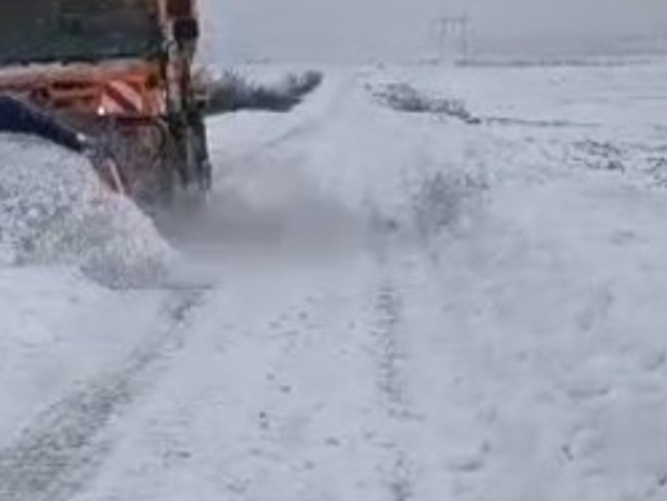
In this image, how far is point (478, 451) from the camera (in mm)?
6553

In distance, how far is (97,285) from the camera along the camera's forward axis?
10.7 metres

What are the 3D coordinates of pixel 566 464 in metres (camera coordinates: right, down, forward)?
(0.98, 0.91, 5.91)

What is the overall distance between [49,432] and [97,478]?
0.85 meters

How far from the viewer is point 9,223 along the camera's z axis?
1089cm

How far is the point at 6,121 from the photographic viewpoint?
11.4 meters

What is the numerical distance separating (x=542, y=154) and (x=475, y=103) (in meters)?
32.2

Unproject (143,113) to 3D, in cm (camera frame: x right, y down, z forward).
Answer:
(-181, -130, 1268)

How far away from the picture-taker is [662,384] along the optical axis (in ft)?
19.7

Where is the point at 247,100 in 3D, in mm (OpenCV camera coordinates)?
(-3738, -6486, 58247)

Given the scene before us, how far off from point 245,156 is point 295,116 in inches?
658

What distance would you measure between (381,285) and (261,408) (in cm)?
401

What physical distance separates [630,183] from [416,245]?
2644 millimetres

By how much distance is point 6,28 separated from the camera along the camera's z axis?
1291 centimetres

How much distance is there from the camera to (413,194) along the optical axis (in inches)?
651

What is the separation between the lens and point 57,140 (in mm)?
11508

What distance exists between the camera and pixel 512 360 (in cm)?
778
